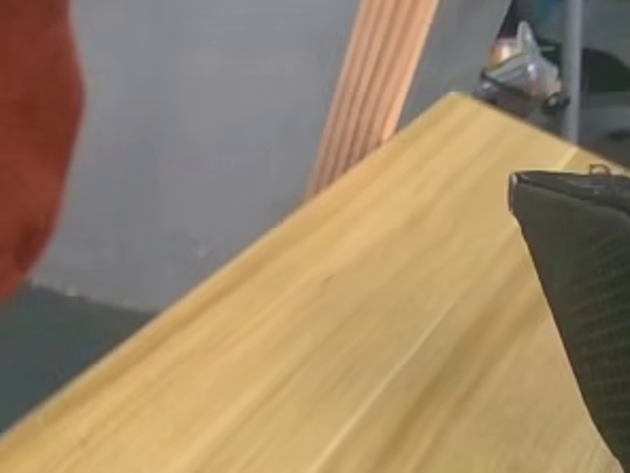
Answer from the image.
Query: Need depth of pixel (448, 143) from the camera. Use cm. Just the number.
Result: 59.1
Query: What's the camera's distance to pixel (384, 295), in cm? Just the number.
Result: 44.8
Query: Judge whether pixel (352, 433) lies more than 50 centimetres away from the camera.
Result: no
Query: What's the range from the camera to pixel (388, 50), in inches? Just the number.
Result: 21.4
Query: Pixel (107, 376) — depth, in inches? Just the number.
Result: 13.9
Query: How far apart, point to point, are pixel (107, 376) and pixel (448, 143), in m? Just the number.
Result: 0.322
